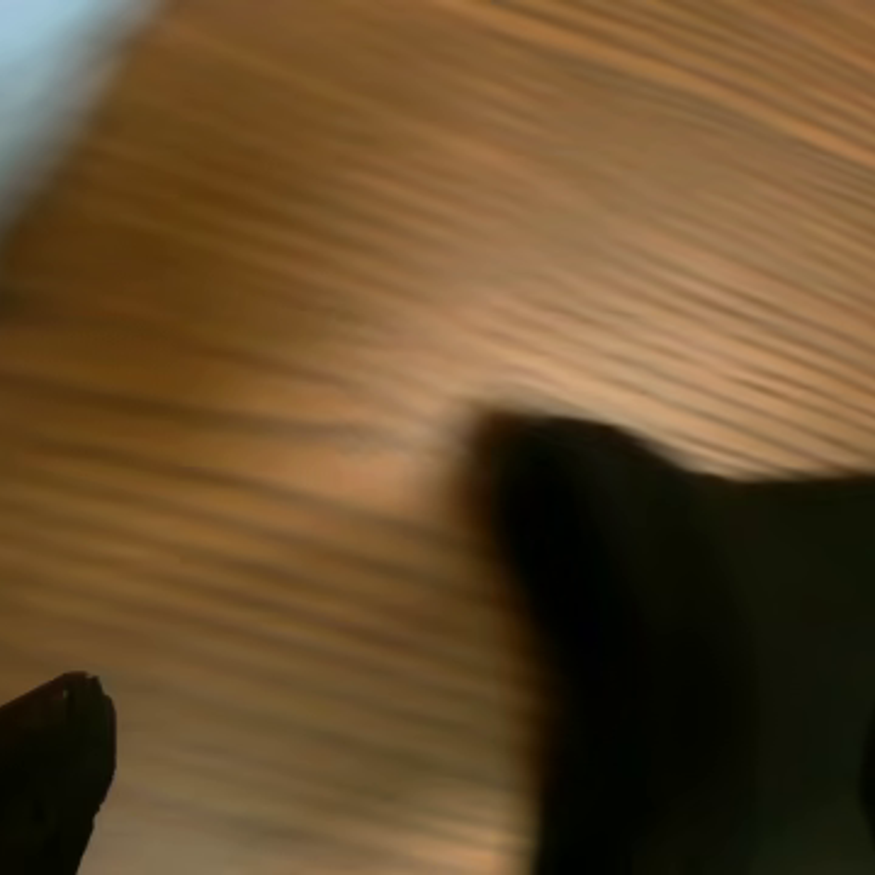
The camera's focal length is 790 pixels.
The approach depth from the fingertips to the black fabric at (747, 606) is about 69 mm.
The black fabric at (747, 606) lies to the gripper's right.
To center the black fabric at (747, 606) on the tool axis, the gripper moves 56 mm to the right and 37 mm down.
